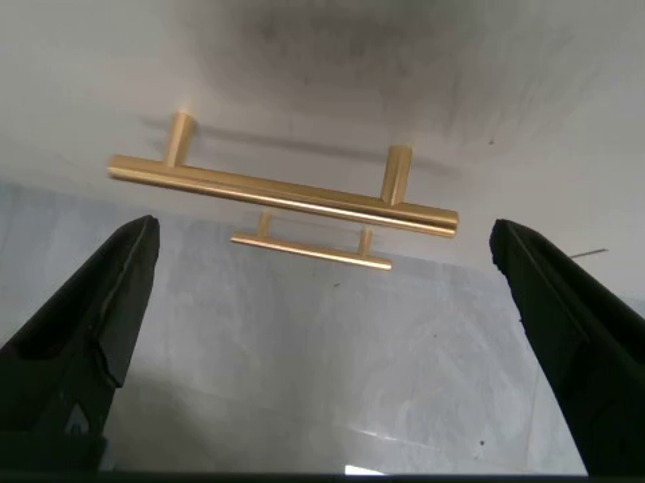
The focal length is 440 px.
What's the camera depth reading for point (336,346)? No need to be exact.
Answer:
58 cm
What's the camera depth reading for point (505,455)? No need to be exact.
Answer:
55 cm
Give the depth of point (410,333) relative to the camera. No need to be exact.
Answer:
58 cm
